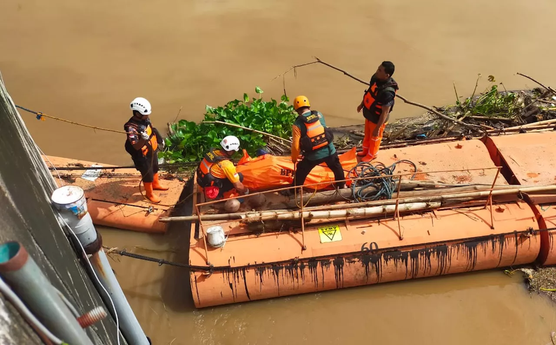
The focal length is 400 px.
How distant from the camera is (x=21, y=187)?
2049 mm

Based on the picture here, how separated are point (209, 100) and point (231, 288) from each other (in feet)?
18.9

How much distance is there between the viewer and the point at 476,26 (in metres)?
11.8

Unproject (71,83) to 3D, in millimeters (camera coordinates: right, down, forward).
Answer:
(-5138, -2200, 9898)

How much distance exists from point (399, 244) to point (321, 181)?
1.30 meters

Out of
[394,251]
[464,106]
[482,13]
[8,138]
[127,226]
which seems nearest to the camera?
[8,138]

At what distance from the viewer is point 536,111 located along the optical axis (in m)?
7.52

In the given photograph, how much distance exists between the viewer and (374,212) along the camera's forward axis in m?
4.93

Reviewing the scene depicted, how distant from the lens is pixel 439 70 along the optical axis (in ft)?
33.8

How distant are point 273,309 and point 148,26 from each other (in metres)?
9.80

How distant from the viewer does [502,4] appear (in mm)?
12828

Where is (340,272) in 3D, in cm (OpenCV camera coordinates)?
(76, 121, 482)

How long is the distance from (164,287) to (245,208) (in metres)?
1.50

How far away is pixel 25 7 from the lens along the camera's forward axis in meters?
12.6

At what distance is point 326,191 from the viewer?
5316mm

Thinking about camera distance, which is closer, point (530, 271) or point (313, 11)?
point (530, 271)

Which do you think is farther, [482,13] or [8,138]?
[482,13]

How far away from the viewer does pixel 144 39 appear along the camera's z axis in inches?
445

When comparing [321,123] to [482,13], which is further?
[482,13]

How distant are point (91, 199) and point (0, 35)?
28.5 ft

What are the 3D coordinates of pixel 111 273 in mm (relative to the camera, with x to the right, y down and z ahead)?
(-1263, 769, 3031)

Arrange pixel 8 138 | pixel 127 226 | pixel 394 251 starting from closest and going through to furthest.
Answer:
pixel 8 138
pixel 394 251
pixel 127 226

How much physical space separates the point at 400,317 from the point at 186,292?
274 cm
